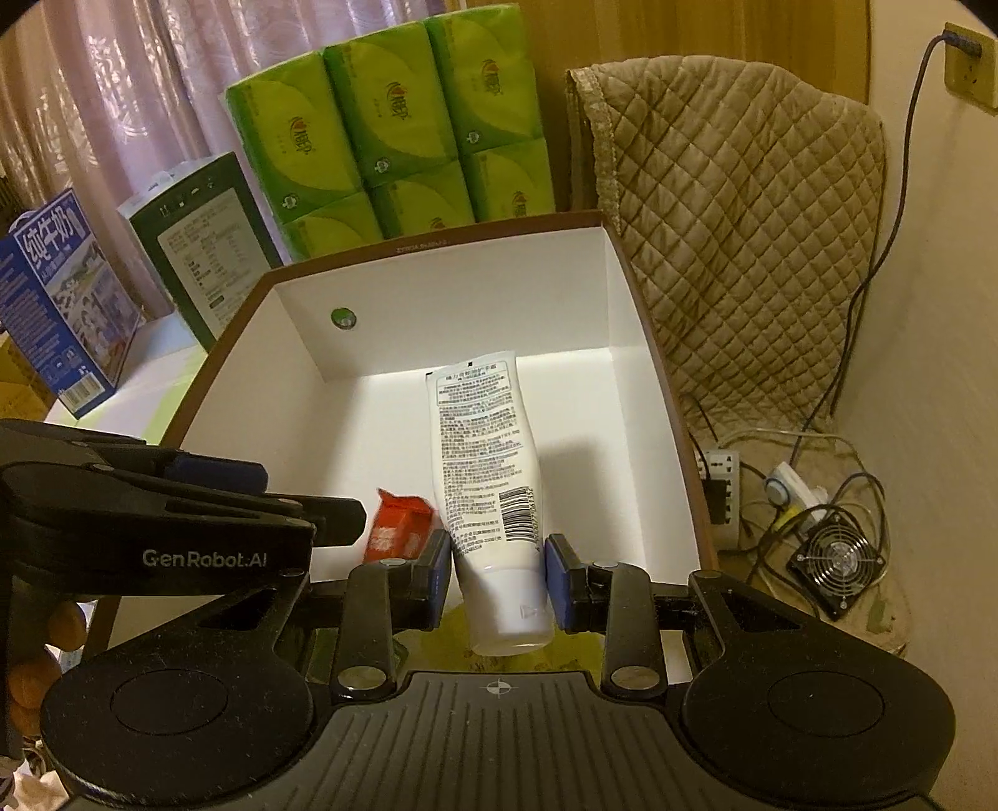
Input: Tell me how wide the tube is. I need it in centimetres. Tell me briefly.
Output: Looks like 3.4 cm.
